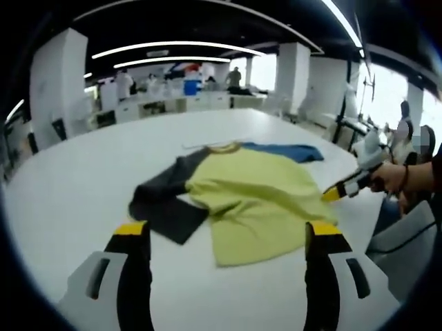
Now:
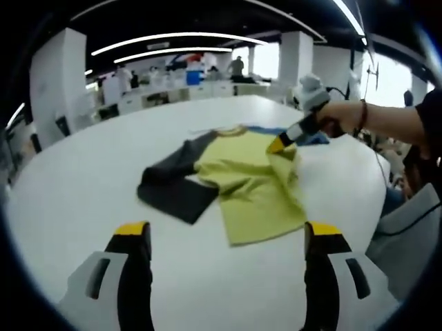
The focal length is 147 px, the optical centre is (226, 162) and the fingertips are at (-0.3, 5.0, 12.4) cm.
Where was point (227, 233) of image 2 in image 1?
[216, 255]
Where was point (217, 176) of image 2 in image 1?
[208, 197]
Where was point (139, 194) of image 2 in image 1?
[130, 212]
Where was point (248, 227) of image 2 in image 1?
[238, 250]
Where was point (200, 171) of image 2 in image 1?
[192, 191]
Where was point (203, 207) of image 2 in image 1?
[193, 228]
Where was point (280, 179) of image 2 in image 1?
[272, 201]
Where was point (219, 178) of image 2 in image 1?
[210, 200]
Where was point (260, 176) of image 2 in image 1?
[252, 198]
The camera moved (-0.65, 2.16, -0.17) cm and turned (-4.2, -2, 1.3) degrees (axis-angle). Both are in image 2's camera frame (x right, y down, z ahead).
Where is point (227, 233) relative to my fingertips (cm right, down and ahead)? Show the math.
Match in image 1: (216, 255)
Lens distortion: too large to triangulate
Depth ≈ 20.5 cm
Right of the camera ≈ 0.2 cm
Down from the camera ≈ 10.8 cm
Offset = (right, down, depth) - fingertips = (0.2, 10.8, 20.5) - (-0.3, 5.0, 12.4) = (0.5, 5.8, 8.1) cm
Between the fingers? no
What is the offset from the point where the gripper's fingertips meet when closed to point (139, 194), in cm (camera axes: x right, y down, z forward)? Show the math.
Match in image 1: (130, 212)
Lens distortion: too large to triangulate
Depth ≈ 24.7 cm
Right of the camera ≈ -16.9 cm
Down from the camera ≈ 6.4 cm
Offset = (right, down, depth) - fingertips = (-16.9, 6.4, 24.7) - (-0.3, 5.0, 12.4) = (-16.6, 1.4, 12.3) cm
Between the fingers? no
